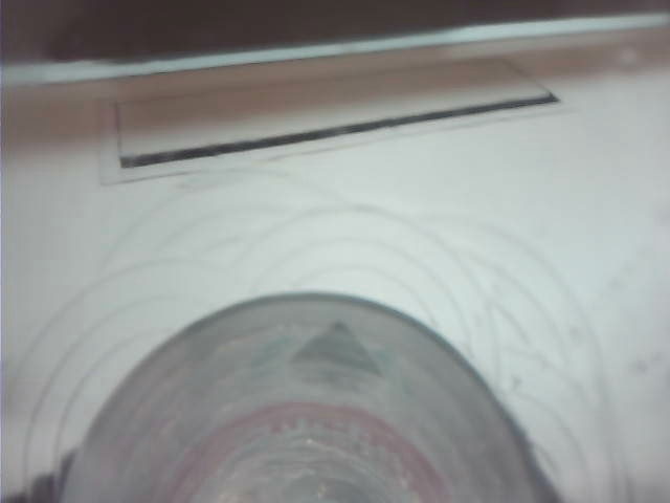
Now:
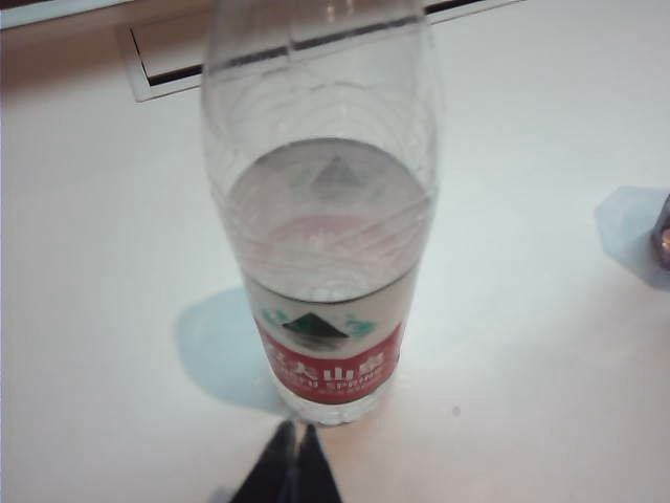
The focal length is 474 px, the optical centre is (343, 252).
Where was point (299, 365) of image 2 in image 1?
out of view
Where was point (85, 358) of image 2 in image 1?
out of view
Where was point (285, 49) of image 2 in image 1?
[286, 141]
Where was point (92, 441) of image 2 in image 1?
out of view
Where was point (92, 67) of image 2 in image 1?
[59, 142]
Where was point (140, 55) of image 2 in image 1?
[120, 134]
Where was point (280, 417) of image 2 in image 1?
out of view
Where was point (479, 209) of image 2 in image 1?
[519, 360]
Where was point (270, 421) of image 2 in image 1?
out of view
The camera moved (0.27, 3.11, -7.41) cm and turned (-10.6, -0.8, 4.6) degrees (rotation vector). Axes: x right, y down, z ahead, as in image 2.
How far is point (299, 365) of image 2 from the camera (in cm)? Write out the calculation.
Match in image 1: out of view, so can't triangulate
Estimated depth ~ 17.4 cm
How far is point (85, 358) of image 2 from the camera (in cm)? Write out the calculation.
Match in image 1: out of view, so can't triangulate
Estimated depth ~ 25.9 cm
